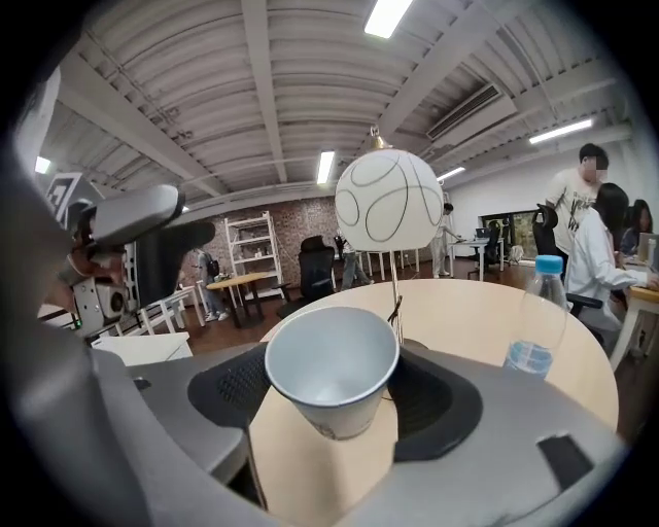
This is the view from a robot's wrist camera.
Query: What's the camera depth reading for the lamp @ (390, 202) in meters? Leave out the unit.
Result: 0.13
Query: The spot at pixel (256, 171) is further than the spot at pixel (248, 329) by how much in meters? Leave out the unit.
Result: 0.83
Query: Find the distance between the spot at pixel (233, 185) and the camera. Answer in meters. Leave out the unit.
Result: 3.22
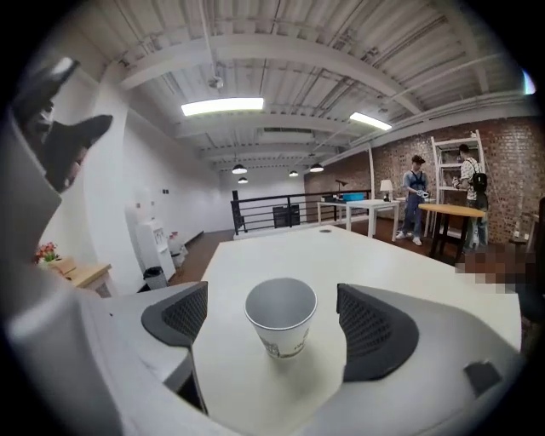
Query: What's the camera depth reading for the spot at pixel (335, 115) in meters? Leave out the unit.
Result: 2.50
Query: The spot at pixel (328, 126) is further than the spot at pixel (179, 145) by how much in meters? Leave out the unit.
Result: 0.37
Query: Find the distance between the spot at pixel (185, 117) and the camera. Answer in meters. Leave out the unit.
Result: 1.86
